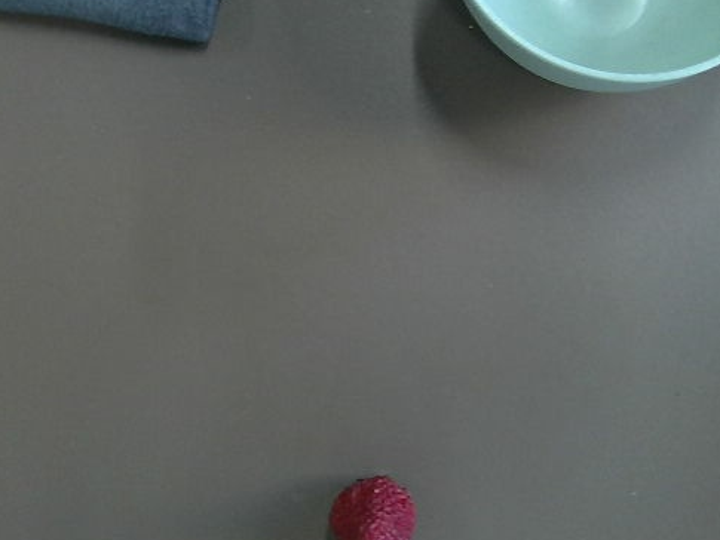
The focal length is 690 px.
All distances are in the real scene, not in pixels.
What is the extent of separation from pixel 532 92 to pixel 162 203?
165 millimetres

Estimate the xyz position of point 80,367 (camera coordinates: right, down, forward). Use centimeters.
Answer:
(-11.4, 4.0, 29.1)

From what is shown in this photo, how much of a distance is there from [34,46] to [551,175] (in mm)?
232

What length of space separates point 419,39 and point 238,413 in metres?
0.176

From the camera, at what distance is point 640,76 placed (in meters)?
0.228

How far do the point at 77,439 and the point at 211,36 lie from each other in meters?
0.179

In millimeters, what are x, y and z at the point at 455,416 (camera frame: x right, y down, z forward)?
(39, 59, 279)

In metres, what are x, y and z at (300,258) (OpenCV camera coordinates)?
(-0.025, -0.005, 0.290)

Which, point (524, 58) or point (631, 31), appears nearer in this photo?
point (524, 58)

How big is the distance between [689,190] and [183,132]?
0.713 ft

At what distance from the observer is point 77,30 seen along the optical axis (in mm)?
306

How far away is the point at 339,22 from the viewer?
298mm

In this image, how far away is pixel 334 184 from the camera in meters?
0.292

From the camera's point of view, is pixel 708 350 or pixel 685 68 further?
pixel 708 350

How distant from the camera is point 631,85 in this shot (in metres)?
0.237

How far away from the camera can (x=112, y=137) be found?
0.300 metres

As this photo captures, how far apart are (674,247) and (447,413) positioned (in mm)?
117

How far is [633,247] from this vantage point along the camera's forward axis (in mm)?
281

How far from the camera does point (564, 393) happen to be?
278 mm

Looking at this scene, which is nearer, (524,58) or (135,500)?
(524,58)

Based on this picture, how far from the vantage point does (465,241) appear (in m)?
0.286
